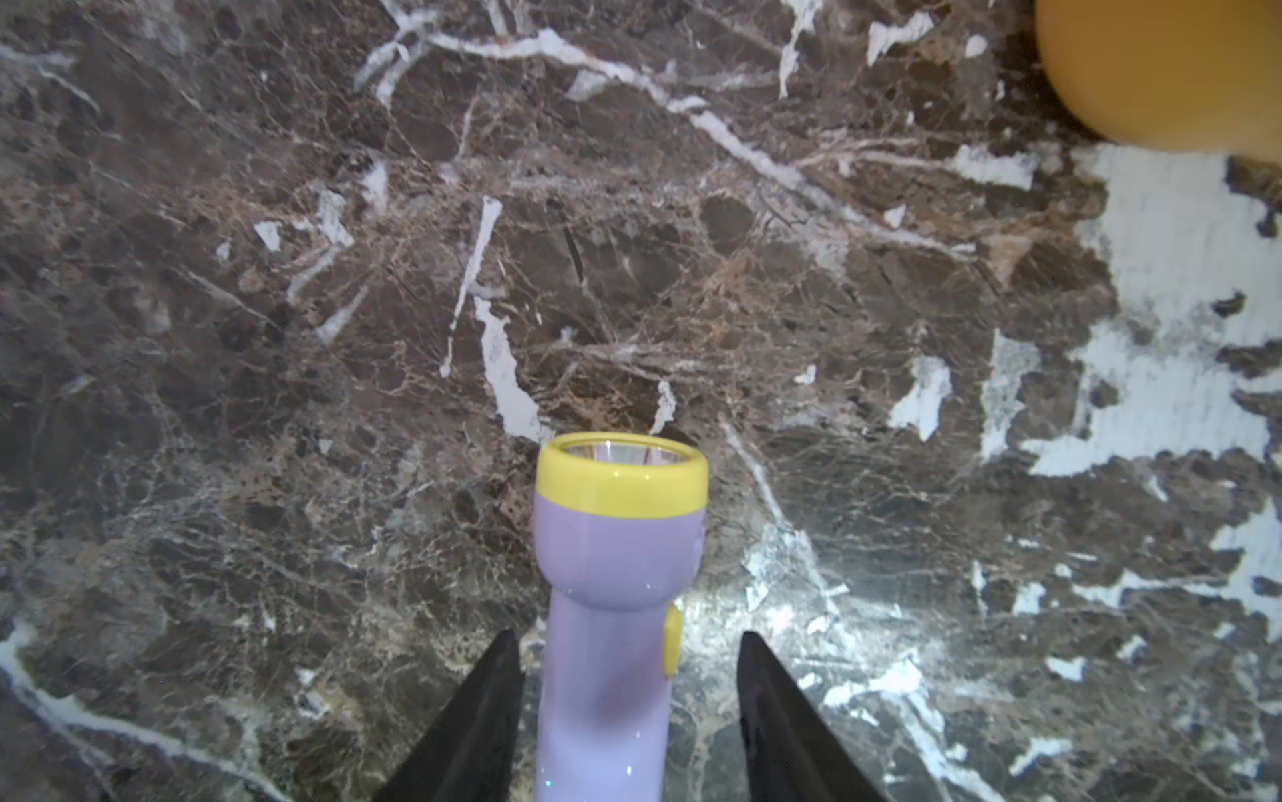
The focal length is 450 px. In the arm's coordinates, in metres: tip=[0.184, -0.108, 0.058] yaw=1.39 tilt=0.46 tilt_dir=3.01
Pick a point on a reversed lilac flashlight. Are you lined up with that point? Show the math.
Reversed lilac flashlight: at (621, 488)
Spot straight below the gripper: (629, 628)
Offset right in the picture ≈ -0.001 m
Offset up in the picture ≈ 0.031 m
Picture right, in the arm's axes = (cos(yaw), sin(yaw)) = (cos(1.39), sin(1.39)) = (0.180, 0.984)
Picture up, in the arm's axes = (-sin(yaw), cos(yaw)) = (-0.984, 0.180)
Move = offset right × picture right + offset up × picture up = -0.001 × (0.180, 0.984) + 0.031 × (-0.984, 0.180) = (-0.031, 0.005) m
Goal = tip + move = (0.184, -0.108) + (-0.031, 0.005) = (0.153, -0.103) m
Length of the move = √((-0.031)² + 0.005²) = 0.031 m
Lined up (within 0.02 m)? 0.031 ≥ 0.02, so no
